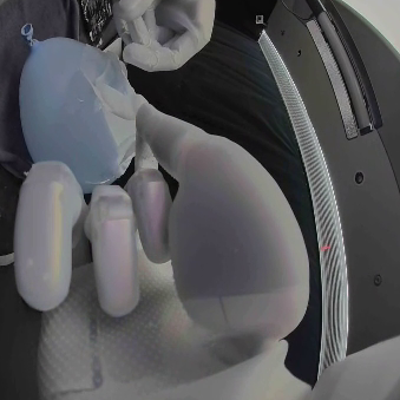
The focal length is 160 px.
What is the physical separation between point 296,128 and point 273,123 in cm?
35.9

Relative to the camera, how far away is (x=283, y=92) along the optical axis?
1.660m

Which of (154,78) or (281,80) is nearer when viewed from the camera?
(154,78)

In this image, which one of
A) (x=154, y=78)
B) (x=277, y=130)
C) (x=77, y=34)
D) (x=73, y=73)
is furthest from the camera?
(x=277, y=130)

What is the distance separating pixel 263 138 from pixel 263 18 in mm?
2292

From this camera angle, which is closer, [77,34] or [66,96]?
[66,96]

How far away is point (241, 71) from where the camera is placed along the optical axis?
1.463 meters

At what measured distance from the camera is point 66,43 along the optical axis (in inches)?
3.87

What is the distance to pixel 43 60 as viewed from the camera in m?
0.083

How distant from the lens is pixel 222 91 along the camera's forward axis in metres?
1.240

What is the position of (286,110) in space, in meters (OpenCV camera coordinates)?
(1.040, -0.792, 1.605)

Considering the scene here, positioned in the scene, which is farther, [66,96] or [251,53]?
[251,53]

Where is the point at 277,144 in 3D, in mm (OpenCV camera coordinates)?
(729, -383, 1344)

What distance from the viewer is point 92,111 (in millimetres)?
131

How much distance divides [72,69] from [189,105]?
1.050 meters

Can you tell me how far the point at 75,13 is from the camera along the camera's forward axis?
5.20 inches

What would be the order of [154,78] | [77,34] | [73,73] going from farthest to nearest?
[154,78], [77,34], [73,73]

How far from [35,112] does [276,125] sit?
5.605 feet

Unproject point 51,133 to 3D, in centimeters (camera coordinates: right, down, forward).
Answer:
(-15.8, -5.2, 11.4)

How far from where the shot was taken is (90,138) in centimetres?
14.1

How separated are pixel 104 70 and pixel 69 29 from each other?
163 mm

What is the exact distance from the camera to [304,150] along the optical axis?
1.419 metres

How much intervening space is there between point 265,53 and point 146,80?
2.058 m
